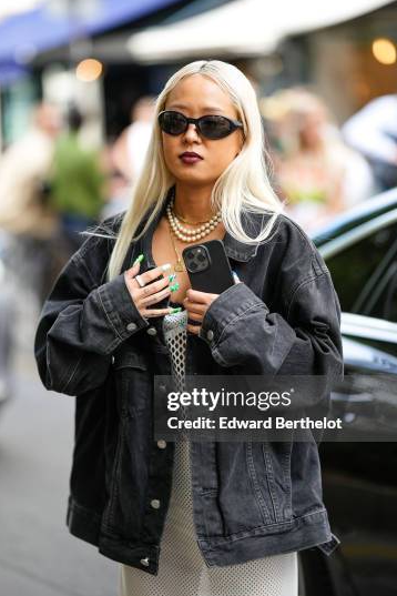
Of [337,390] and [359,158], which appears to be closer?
[337,390]

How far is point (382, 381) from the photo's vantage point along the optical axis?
580 centimetres

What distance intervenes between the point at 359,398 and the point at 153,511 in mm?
1329

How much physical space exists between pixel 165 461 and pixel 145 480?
7cm

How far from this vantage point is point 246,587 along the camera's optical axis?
4.61m

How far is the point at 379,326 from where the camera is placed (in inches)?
247

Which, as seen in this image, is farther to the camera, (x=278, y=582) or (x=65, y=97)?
(x=65, y=97)

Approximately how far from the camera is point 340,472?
19.4 ft

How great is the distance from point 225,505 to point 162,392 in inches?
11.3

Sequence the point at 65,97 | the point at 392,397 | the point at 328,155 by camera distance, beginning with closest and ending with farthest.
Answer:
the point at 392,397 → the point at 328,155 → the point at 65,97

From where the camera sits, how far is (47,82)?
35.0m

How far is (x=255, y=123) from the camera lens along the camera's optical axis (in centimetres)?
464

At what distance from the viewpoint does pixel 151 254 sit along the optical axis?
470 cm

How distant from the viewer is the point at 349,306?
21.8 feet

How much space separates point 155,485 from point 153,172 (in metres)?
0.74

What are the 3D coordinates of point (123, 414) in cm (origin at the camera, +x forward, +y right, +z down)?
(461, -16, 25)

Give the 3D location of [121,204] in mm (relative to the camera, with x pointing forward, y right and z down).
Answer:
(17998, -647, -782)

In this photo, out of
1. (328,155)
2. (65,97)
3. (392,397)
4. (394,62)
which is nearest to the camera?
(392,397)

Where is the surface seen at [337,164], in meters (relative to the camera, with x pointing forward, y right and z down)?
(15.85, 1.03, -0.98)

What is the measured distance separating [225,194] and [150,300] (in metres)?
0.30

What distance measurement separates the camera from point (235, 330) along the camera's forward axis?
4.27m

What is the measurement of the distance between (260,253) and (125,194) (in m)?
13.9
